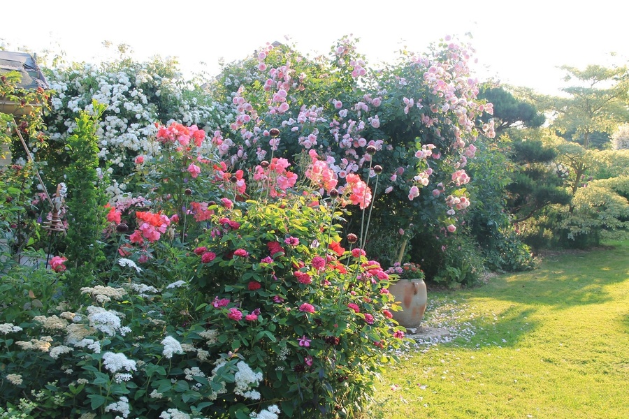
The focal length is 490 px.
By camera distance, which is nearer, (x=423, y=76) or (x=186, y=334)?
(x=186, y=334)

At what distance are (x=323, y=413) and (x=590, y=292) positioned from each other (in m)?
6.79

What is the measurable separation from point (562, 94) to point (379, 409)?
13.9 metres

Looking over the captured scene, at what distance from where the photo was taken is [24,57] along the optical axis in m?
4.93

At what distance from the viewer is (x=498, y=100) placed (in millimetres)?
12891

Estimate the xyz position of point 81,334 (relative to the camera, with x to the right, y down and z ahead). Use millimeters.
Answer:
(-959, 513, 2016)

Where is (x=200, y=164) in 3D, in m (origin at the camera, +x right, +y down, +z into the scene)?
(-0.89, -0.35, 3.79)

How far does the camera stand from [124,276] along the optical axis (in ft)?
9.95

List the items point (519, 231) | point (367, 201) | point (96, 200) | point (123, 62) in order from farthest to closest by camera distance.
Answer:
point (519, 231) → point (123, 62) → point (367, 201) → point (96, 200)

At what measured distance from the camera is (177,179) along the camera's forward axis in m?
3.66

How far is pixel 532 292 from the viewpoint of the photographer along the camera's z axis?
7.48 metres

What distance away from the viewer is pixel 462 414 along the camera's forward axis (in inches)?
126

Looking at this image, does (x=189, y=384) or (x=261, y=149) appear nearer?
(x=189, y=384)

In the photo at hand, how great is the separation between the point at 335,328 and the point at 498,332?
11.5 ft

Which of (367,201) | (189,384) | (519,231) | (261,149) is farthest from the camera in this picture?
(519,231)

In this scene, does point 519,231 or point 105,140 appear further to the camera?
point 519,231

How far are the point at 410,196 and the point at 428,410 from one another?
94.0 inches

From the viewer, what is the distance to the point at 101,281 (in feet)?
9.85

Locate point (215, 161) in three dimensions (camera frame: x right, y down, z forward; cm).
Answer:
(-82, -40, 405)

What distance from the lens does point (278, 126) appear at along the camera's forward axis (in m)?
5.55

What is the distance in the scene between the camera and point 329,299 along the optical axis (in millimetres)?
2557

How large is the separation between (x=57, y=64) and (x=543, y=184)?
34.5ft

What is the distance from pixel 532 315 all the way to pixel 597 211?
760 centimetres
